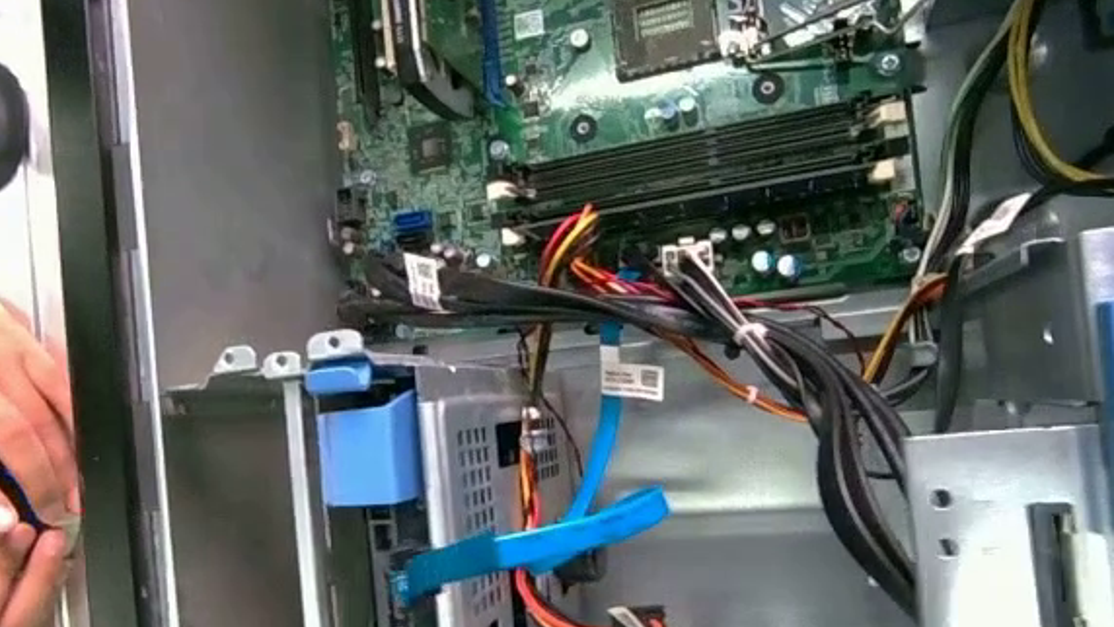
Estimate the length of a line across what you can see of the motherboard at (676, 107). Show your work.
Physical size: about 24.6 cm
Opposite edges: (337, 107), (908, 107)
Size in pixels = 908 - 337 = 571 px
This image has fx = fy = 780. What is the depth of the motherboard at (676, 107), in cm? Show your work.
Distance from the camera = focal length * physical size / size in pixels = 780 * 24.6 / 571 = 33.6 cm
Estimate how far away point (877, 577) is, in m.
0.193
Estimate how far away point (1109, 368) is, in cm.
14.4
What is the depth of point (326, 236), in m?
0.357
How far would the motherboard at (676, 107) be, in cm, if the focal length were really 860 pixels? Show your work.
Distance from the camera = focal length * physical size / size in pixels = 860 * 24.6 / 571 = 37.1 cm
